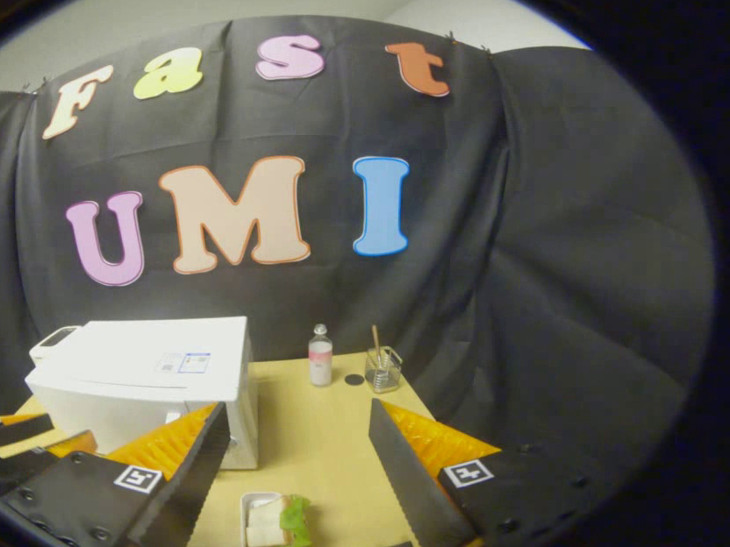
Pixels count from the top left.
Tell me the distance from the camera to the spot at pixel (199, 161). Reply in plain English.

Close to 55.9 cm.

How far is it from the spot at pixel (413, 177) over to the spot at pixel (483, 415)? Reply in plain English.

Best guess: 93.5 cm.

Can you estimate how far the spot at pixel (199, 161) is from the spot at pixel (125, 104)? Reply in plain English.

Somewhere around 37.4 cm.

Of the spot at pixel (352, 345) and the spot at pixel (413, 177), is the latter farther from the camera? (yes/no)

no

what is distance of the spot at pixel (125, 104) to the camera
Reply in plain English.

Close to 42.9 cm.

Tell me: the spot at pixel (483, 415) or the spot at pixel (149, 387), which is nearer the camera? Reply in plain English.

The spot at pixel (149, 387) is nearer.

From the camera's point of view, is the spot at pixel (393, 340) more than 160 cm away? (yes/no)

no

